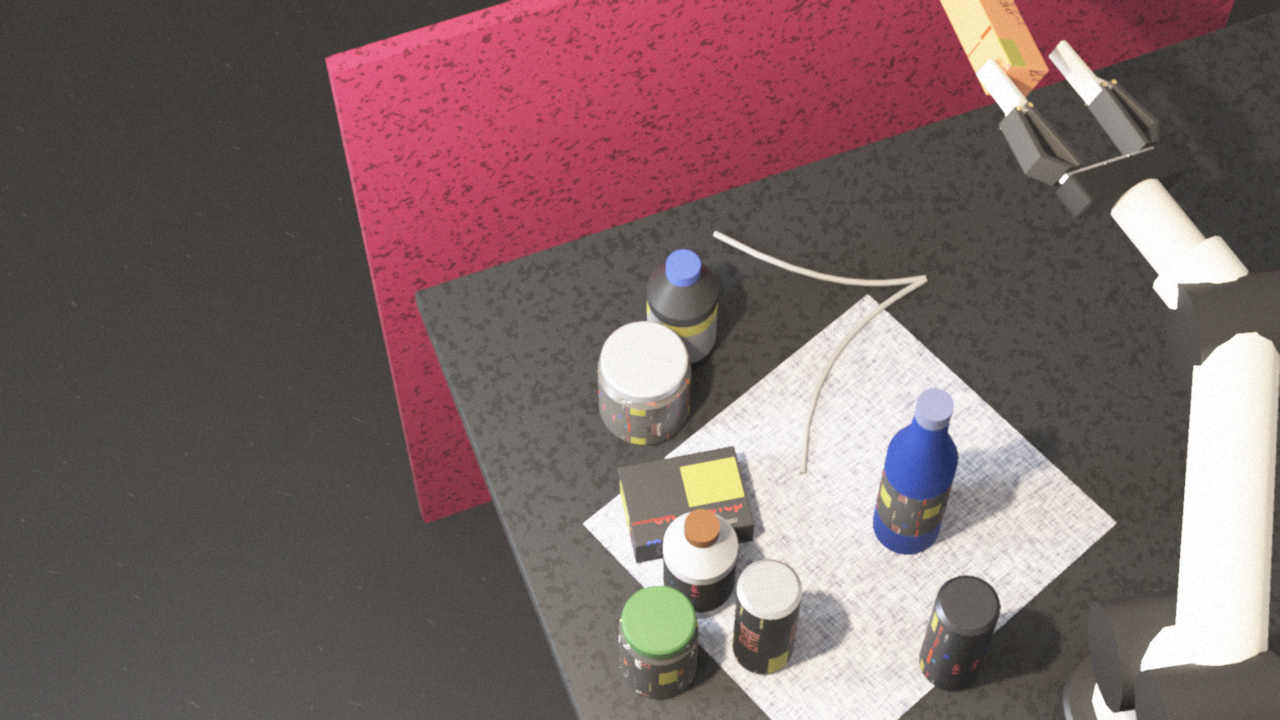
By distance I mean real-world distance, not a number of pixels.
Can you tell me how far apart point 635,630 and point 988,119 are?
0.68 metres

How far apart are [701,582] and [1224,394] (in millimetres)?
453

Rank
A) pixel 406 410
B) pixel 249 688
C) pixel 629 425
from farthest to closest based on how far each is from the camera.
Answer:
pixel 249 688, pixel 406 410, pixel 629 425

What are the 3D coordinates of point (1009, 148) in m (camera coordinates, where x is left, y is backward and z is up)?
(-0.360, -2.197, 0.206)

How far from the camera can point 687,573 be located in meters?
1.88

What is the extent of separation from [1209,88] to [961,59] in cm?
34.0

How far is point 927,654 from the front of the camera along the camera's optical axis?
6.215 feet

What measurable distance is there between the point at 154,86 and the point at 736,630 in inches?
69.19

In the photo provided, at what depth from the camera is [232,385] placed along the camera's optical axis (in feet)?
10.12

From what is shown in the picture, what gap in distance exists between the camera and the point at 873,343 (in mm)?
2091

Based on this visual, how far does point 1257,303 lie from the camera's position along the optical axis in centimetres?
182.7

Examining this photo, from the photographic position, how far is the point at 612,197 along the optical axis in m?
2.46

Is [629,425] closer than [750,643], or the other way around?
[750,643]

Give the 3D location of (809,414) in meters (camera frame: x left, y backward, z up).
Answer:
(-0.154, -2.049, -0.050)

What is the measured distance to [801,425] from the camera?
2.05m

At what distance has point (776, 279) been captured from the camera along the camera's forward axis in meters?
2.13

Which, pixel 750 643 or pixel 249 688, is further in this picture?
pixel 249 688
